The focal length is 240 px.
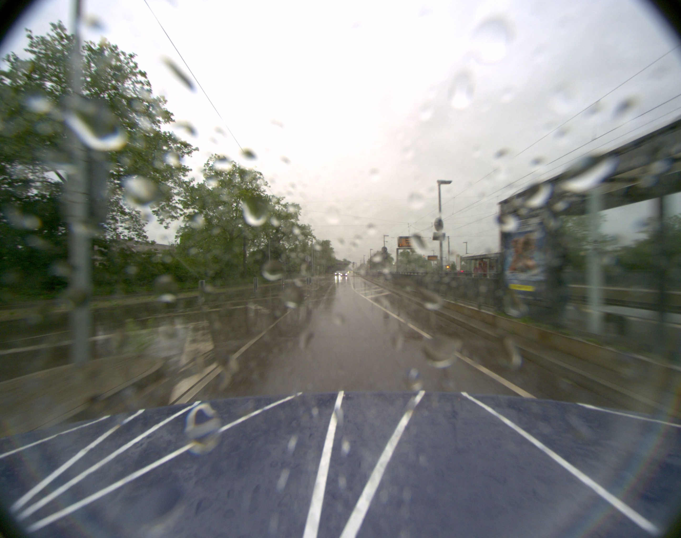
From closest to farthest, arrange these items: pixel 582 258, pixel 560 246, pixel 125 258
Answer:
1. pixel 560 246
2. pixel 125 258
3. pixel 582 258

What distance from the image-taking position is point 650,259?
23926 millimetres

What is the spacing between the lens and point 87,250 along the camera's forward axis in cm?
1633

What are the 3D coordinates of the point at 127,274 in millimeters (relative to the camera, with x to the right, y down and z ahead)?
(-17282, 211, 19249)

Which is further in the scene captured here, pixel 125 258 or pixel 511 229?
pixel 125 258

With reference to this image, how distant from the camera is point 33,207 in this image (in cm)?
1442

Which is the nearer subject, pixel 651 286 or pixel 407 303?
pixel 407 303

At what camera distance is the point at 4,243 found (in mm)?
12762

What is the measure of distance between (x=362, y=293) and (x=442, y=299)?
8.43 meters

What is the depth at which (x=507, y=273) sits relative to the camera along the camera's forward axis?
17.2ft

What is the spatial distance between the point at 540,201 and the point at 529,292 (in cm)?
170

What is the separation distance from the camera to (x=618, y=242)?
1162 inches

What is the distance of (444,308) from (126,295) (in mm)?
21158

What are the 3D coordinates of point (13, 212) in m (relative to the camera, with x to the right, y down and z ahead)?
(-18.60, -3.35, 13.53)

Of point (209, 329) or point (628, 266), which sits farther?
point (628, 266)

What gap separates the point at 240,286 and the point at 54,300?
12415 mm

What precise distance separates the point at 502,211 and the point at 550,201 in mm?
1284

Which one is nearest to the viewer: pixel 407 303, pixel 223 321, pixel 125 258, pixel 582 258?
pixel 223 321

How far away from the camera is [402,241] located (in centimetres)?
1763

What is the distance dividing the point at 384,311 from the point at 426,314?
1529 millimetres

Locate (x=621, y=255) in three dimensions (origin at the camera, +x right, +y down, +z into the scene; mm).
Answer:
(31979, -1857, 27329)

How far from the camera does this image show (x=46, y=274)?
14454 mm

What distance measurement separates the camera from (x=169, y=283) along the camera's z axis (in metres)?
21.8
